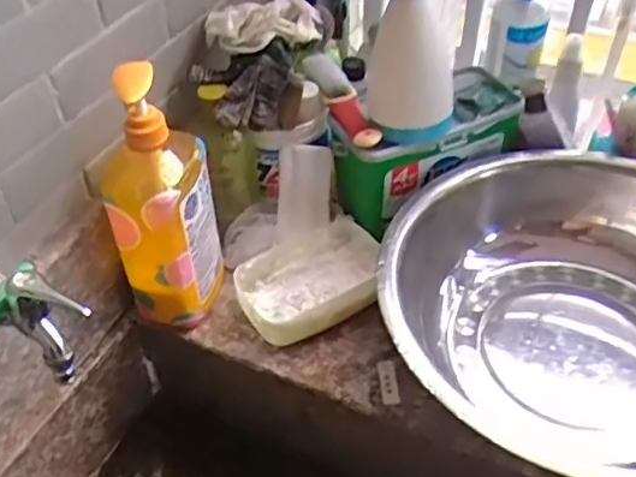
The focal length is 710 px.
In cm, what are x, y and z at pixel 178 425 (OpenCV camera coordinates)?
(-16.1, 21.7, 81.2)

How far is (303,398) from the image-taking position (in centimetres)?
65.8

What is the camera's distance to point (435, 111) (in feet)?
2.436

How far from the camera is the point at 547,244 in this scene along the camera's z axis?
713 mm

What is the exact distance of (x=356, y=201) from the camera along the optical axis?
73.7cm

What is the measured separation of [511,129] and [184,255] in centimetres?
36.4

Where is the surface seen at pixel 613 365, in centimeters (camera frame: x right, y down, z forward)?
(26.6, 11.5, 64.2)

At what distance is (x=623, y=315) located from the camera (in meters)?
0.719

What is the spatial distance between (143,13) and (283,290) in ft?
0.964

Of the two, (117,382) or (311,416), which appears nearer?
(311,416)

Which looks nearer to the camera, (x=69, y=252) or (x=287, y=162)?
(x=69, y=252)

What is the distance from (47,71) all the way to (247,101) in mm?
190

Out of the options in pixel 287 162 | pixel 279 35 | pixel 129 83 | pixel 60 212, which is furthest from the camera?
pixel 287 162

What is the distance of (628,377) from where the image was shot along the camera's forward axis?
0.635m

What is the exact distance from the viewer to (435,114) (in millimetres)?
747

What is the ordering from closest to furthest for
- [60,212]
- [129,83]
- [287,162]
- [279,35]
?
[129,83], [60,212], [279,35], [287,162]

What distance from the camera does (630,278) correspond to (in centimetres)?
70.2

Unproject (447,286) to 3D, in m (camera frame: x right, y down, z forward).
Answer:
(0.111, 0.041, 0.609)

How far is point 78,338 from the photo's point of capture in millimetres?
657

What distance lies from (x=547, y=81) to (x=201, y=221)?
15.33 inches

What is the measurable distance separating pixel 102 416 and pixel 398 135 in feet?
1.373

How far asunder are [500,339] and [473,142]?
0.196 m
